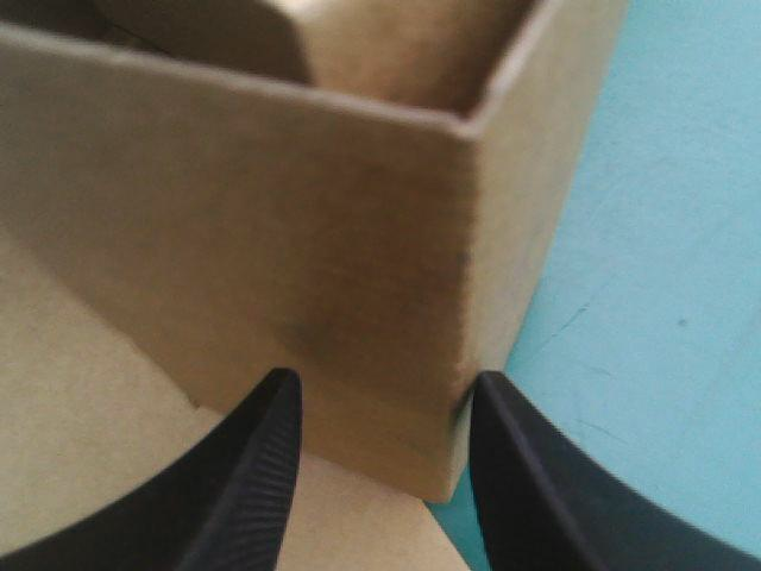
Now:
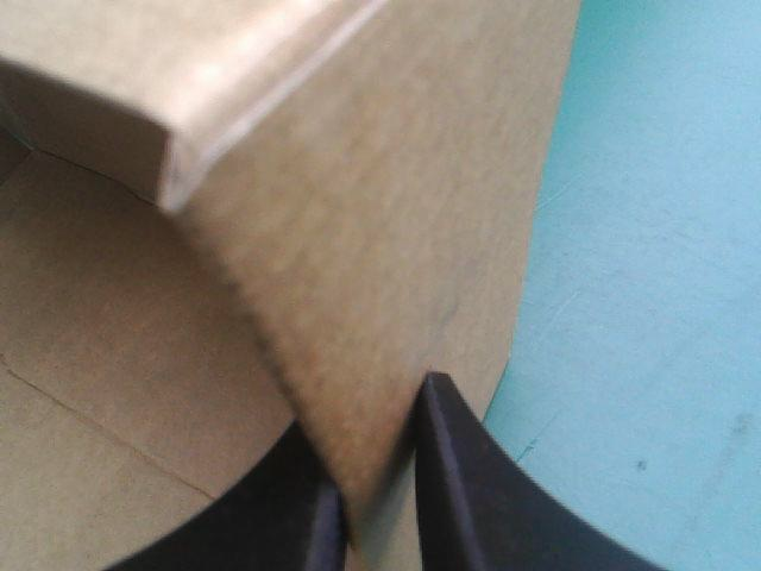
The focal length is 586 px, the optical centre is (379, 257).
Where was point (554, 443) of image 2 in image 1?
[604, 308]
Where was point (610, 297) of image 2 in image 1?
[655, 183]
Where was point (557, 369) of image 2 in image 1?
[606, 246]
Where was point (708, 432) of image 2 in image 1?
[741, 295]
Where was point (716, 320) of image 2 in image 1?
[751, 201]
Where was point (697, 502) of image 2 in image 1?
[730, 353]
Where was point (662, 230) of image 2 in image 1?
[704, 121]
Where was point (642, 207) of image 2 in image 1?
[685, 101]
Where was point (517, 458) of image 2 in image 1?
[571, 321]
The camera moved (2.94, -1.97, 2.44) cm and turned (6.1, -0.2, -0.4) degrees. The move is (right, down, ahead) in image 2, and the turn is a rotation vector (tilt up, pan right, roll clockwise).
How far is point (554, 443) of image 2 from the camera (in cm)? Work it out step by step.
Match in image 1: (604, 308)
Lens distortion: small
Corrected for the turn = (604, 308) rotated by (-6.1, 0.2, 0.4) degrees = (609, 373)
Shift in y = 373 - 443 = -70 px
Pixels from centre = 373 - 257 = 116 px
Depth = (focal length * move down - pixels from centre * move ahead) / shift = (586 * (-1.97) - 116 * 2.44) / (-70) = (-1154.42 - 283.04) / (-70) = -1437.46 / (-70) = 20.5 cm
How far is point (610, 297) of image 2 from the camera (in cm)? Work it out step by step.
Match in image 1: (655, 183)
Lens distortion: small
Corrected for the turn = (655, 183) rotated by (-6.1, 0.2, 0.4) degrees = (656, 248)
Shift in y = 248 - 297 = -49 px
Pixels from centre = 248 - 257 = -9 px
Depth = (focal length * move down - pixels from centre * move ahead) / shift = (586 * (-1.97) - (-9) * 2.44) / (-49) = (-1154.42 - (-21.96)) / (-49) = -1132.46 / (-49) = 23.1 cm
